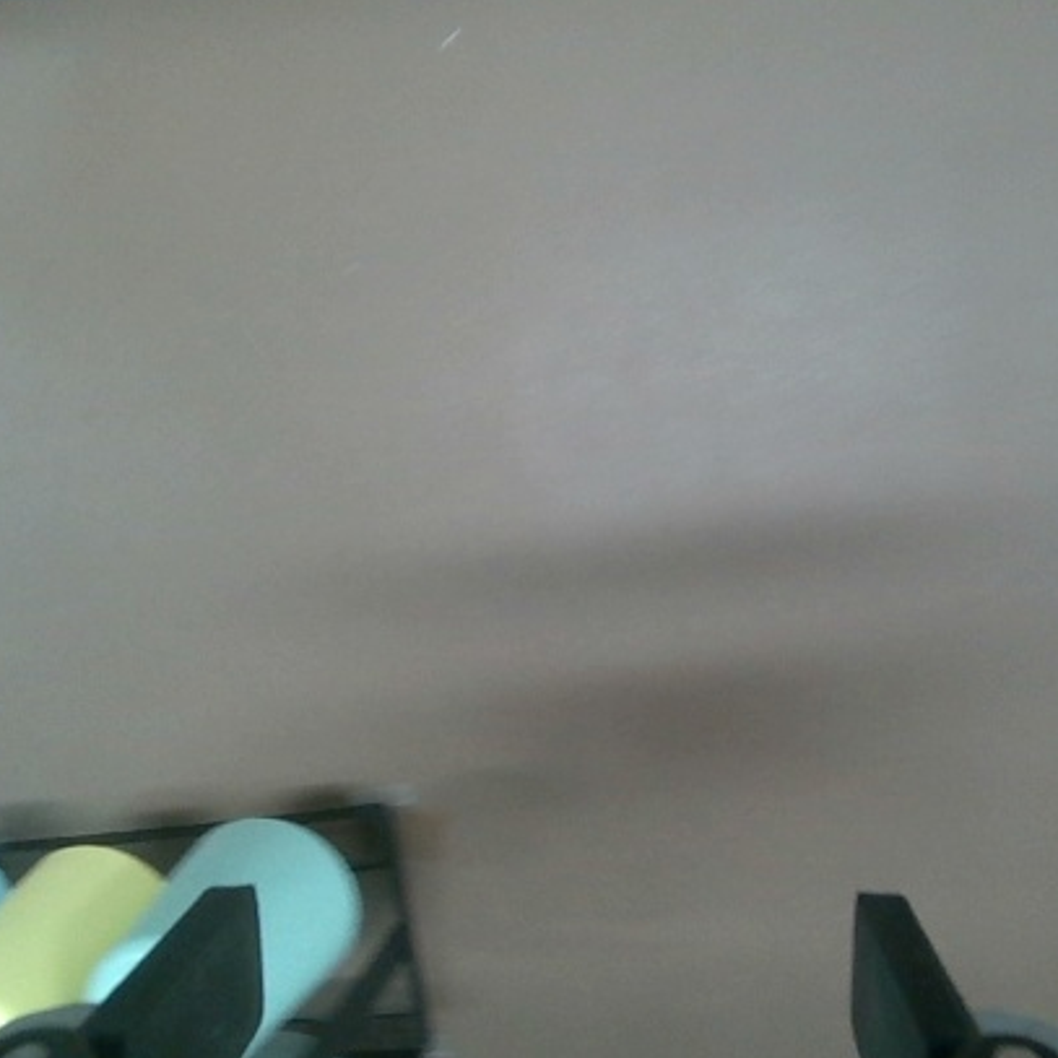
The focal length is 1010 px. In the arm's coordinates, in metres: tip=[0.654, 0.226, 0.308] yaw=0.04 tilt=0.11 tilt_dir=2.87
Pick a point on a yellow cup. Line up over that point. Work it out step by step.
Yellow cup: pixel (32, 955)
Going straight down, the gripper lands at: (673, 622)
Offset right in the image ≈ -0.225 m
Offset up in the image ≈ -0.101 m
Image right, in the arm's axes = (cos(yaw), sin(yaw)) = (cos(0.04), sin(0.04)) = (0.999, 0.040)
Image up, in the arm's axes = (-sin(yaw), cos(yaw)) = (-0.040, 0.999)
Move = offset right × image right + offset up × image up = -0.225 × (0.999, 0.040) + (-0.101) × (-0.040, 0.999) = (-0.221, -0.110) m
Goal = tip + move = (0.654, 0.226) + (-0.221, -0.110) = (0.433, 0.116) m
Length of the move = √((-0.221)² + (-0.110)²) = 0.247 m
Lined up before moving (within 0.02 m)? 0.247 ≥ 0.02, so no
